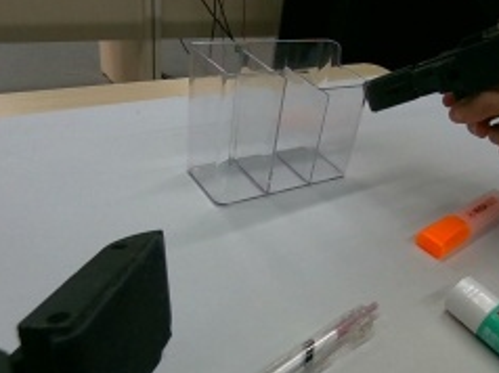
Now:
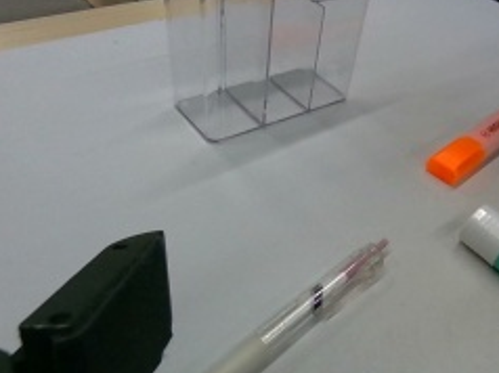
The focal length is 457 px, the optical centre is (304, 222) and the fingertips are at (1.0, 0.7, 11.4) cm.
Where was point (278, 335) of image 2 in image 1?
out of view
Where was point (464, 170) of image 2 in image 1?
[450, 246]
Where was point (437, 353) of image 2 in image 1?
out of view
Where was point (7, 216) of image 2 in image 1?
[23, 258]
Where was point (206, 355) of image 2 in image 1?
out of view
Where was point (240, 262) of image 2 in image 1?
[237, 315]
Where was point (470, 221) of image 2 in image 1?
[455, 290]
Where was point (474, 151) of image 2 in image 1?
[460, 229]
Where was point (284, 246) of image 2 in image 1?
[280, 303]
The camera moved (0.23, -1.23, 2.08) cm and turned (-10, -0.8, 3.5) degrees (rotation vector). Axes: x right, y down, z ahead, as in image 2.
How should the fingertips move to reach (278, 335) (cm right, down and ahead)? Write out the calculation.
In image 1: out of view, so can't triangulate
Estimated depth ≈ 21.5 cm
Right of the camera = (x − centre x) × depth ÷ focal length = (278 − 304) × 21.5 ÷ 457 = -1.2 cm
Down from the camera = (y − centre y) × depth ÷ focal length = (335 − 222) × 21.5 ÷ 457 = 5.3 cm
Offset = (right, down, depth) − fingertips = (-1.2, 5.3, 21.5) − (1.0, 0.7, 11.4) = (-2.2, 4.6, 10.1) cm
Between the fingers? no
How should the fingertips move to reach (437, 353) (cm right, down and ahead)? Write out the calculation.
In image 1: out of view, so can't triangulate
Estimated depth ≈ 22.2 cm
Right of the camera = (x − centre x) × depth ÷ focal length = (437 − 304) × 22.2 ÷ 457 = 6.5 cm
Down from the camera = (y − centre y) × depth ÷ focal length = (353 − 222) × 22.2 ÷ 457 = 6.4 cm
Offset = (right, down, depth) − fingertips = (6.5, 6.4, 22.2) − (1.0, 0.7, 11.4) = (5.5, 5.7, 10.8) cm
Between the fingers? no
